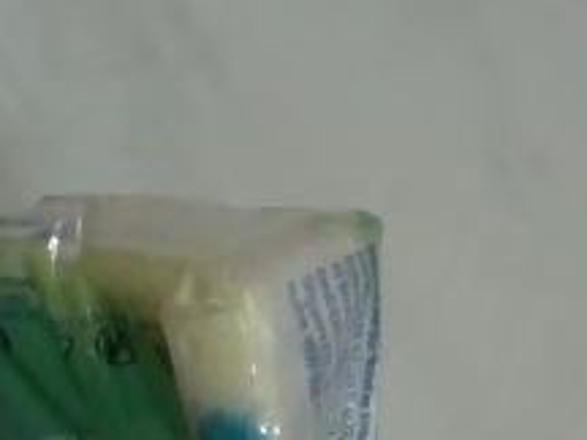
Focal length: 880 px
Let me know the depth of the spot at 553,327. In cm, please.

21 cm

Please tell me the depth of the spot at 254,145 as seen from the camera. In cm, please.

22 cm

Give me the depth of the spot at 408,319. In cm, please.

22 cm

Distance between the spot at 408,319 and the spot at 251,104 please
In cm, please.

7 cm

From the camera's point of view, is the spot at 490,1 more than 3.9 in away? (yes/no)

yes

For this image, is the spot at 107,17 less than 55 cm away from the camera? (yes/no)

yes

